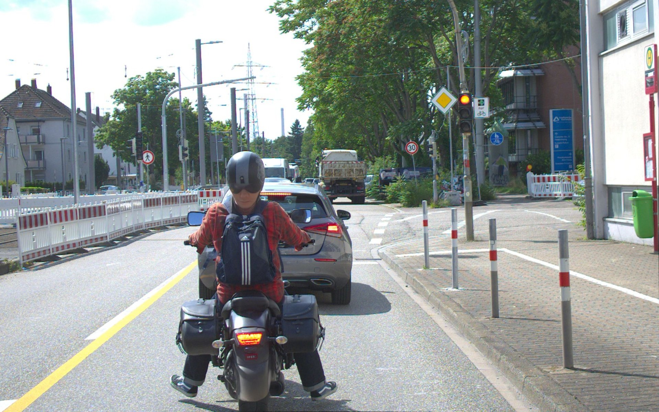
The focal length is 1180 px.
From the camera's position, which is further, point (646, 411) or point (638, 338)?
point (638, 338)

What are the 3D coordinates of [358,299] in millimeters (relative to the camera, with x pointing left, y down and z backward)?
(-362, 1134, -13713)

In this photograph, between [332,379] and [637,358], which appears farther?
[637,358]

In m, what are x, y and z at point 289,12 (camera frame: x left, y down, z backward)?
(2.46, -12.19, -76.44)

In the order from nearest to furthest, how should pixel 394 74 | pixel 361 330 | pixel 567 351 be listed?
pixel 567 351, pixel 361 330, pixel 394 74

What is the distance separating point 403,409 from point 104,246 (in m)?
21.5

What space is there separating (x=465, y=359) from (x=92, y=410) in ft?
11.0

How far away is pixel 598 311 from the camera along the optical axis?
1176cm

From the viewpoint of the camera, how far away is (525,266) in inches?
684

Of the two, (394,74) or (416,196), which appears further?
(394,74)

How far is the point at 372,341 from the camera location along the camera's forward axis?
35.1 ft

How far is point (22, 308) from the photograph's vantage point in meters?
14.5

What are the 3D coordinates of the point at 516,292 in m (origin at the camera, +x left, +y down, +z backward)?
(-2.23, 1.06, -13.84)

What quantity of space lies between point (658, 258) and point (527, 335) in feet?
26.7

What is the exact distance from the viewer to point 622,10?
21.5 m

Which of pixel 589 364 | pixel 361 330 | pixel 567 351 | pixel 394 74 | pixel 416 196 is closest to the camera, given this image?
pixel 589 364

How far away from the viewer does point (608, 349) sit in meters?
9.23

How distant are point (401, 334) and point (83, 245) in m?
16.4

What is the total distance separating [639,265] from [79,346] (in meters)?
9.14

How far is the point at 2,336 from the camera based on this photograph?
11614 mm

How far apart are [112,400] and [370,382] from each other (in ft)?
6.27

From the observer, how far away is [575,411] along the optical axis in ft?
23.0

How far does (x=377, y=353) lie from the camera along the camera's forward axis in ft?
33.2
